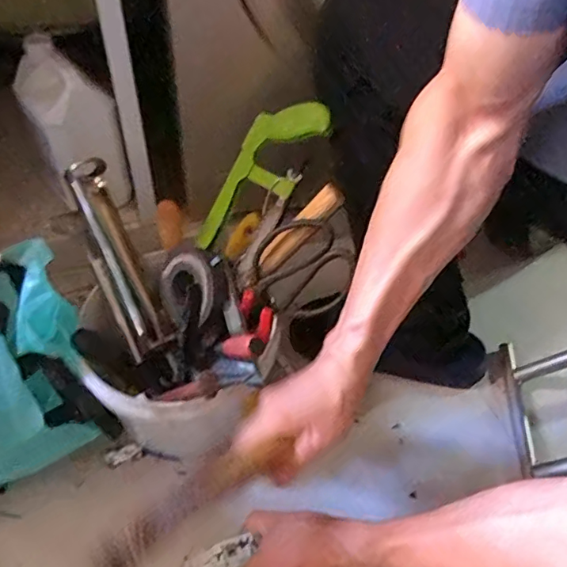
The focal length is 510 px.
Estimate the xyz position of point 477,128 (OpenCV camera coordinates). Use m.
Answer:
(0.146, -0.116, 0.386)

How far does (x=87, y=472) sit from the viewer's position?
24.50 inches

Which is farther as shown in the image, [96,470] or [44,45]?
[44,45]

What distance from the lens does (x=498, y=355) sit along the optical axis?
76.2 centimetres

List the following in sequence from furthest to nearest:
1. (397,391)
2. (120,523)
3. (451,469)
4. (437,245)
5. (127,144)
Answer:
1. (127,144)
2. (397,391)
3. (451,469)
4. (120,523)
5. (437,245)

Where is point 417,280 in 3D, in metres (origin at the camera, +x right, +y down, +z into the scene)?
(0.115, -0.002, 0.438)

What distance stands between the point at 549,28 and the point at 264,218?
35.8 centimetres

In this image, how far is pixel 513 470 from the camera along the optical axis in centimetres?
63.8

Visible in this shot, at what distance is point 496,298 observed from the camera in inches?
34.18

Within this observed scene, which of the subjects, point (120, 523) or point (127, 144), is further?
point (127, 144)

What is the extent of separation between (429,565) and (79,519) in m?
0.411

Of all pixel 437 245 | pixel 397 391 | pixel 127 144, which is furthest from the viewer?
pixel 127 144

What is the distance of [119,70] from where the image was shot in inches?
28.41

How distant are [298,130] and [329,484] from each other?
0.430 meters

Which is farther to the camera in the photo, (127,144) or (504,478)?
(127,144)

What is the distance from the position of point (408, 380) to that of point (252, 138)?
15.66 inches

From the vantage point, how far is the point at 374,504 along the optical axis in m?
0.619

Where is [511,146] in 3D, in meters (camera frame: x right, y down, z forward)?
(0.178, -0.107, 0.402)

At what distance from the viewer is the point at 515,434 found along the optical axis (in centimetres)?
67.5

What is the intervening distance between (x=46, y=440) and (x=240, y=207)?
13.15 inches

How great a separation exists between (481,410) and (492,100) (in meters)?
0.477

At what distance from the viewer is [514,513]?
326 millimetres

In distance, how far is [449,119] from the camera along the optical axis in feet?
1.299
